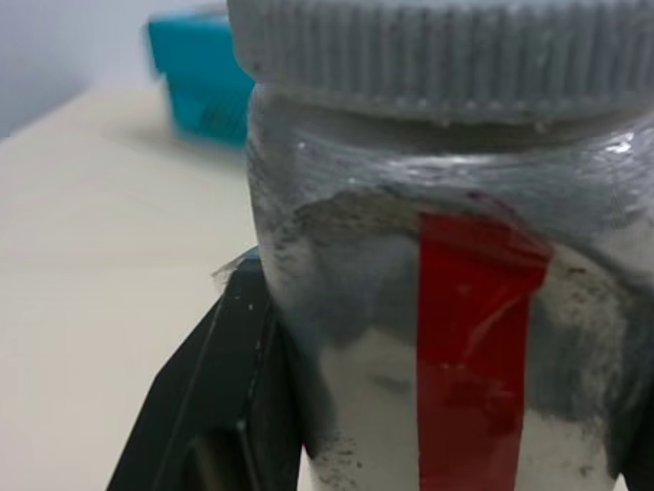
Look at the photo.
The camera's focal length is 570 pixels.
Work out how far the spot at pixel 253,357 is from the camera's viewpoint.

About 6.5 cm

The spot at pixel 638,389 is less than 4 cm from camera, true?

No

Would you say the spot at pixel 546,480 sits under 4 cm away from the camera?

No

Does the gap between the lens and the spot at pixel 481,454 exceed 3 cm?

Yes

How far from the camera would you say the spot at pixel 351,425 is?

About 6.9 cm

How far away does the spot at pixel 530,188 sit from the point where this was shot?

About 5.3 cm

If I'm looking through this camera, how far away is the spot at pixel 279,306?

About 6.8 cm

